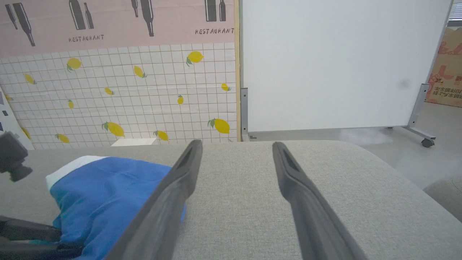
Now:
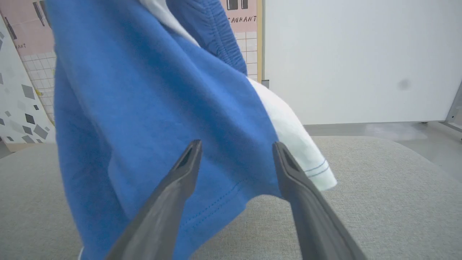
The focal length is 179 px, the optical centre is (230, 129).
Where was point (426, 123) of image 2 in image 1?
[392, 128]
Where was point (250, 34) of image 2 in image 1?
[228, 45]
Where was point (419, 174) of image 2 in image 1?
[371, 172]
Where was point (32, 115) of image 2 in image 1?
[1, 121]
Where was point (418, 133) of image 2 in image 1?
[385, 138]
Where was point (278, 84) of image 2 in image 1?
[257, 90]
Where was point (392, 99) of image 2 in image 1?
[360, 106]
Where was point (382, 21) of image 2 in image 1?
[349, 36]
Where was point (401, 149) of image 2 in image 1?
[359, 151]
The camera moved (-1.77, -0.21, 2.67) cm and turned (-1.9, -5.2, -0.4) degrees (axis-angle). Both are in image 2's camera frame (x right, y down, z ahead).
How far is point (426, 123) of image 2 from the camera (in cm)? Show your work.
Same point in image 1: (392, 128)
Lens distortion: too large to triangulate
Estimated depth: about 105.3 cm
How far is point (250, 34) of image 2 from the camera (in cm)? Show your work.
Same point in image 1: (228, 45)
Lens distortion: small
Corrected for the turn = (228, 45) rotated by (1.9, 5.2, 0.4) degrees = (245, 37)
Parallax in x = 245 - 250 = -5 px, too small to triangulate
Estimated depth: about 76.4 cm
